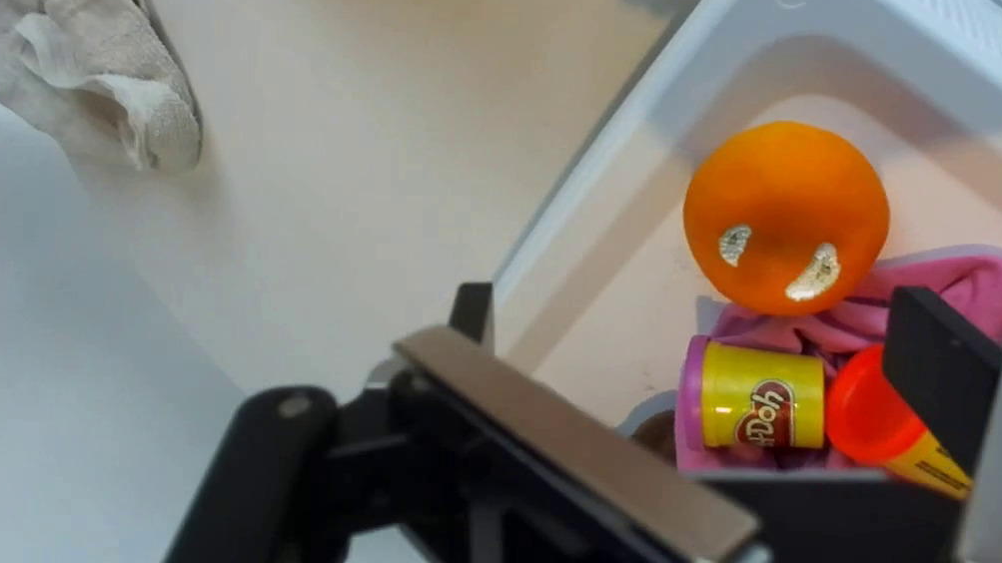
> Is the yellow Play-Doh can more than 6 cm in width? Answer in JSON.
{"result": false}
> Estimate the true distance between the yellow Play-Doh can seen at column 765, row 396 and the orange ball seen at column 786, row 214. (Unit: centimetres) Round it. Answer in JSON.
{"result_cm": 8}
